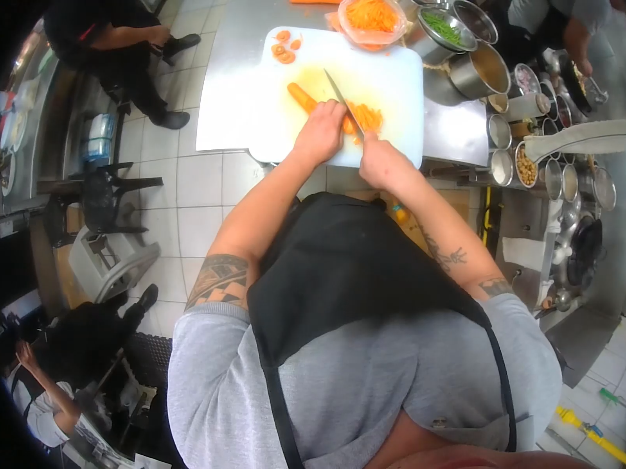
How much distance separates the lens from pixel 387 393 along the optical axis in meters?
0.14

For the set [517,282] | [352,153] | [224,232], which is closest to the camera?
[224,232]

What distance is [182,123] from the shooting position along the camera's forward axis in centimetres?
116.9

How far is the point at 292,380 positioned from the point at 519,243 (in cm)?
137.8

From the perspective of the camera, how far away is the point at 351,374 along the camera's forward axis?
16.1cm

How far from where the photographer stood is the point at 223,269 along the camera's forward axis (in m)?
0.27

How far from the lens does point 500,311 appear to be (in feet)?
0.71

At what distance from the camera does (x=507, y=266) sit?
1.03 m

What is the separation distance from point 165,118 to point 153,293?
1.08 metres

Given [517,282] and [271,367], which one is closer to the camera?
[271,367]

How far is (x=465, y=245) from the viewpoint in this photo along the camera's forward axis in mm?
318

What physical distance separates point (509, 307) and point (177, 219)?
1498 mm

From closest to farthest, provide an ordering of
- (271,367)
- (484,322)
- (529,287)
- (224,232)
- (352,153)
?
1. (271,367)
2. (484,322)
3. (224,232)
4. (352,153)
5. (529,287)

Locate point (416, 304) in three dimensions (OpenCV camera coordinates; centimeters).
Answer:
(10.0, 7.0, 21.5)

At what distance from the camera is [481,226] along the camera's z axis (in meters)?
1.42

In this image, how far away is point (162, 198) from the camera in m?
1.23

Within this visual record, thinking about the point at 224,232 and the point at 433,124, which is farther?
the point at 433,124

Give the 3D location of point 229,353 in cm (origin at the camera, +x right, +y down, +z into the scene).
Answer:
(-7.9, 10.8, 19.2)

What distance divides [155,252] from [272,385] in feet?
4.50

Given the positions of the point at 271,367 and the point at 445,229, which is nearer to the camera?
the point at 271,367

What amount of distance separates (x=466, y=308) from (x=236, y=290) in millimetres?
251

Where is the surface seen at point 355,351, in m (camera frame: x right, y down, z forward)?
(0.033, 0.095, 0.177)

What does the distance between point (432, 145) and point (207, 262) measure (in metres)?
0.58
